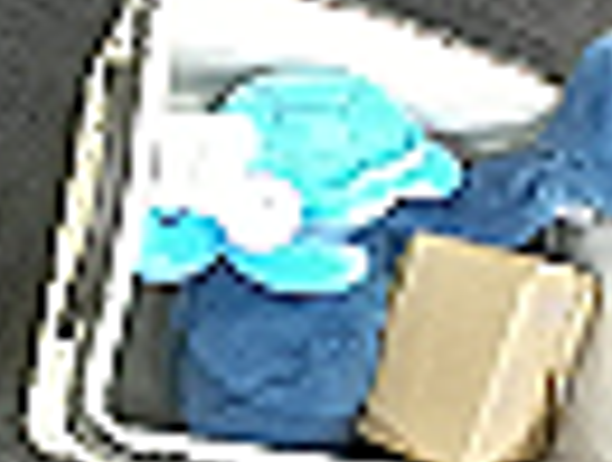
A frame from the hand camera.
distance from the brown box at [475, 353] to the spot at pixel [531, 202]	15.3 cm.
sensor-to-spot at pixel [306, 155] distance	52.4 cm.
